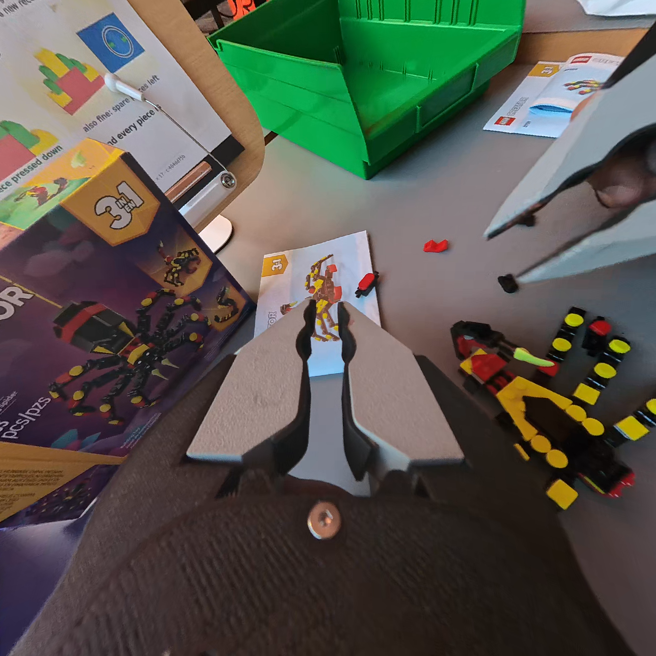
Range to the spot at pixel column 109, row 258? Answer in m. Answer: It's roughly 0.141m from the lens.
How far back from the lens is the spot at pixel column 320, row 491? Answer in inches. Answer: Around 6.5in.
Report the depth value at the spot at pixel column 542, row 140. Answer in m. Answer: Approximately 0.259m.
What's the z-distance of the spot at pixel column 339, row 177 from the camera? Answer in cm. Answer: Depth: 31.2cm.
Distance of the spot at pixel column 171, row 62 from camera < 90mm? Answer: nope
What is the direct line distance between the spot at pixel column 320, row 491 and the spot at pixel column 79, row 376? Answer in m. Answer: 0.152m
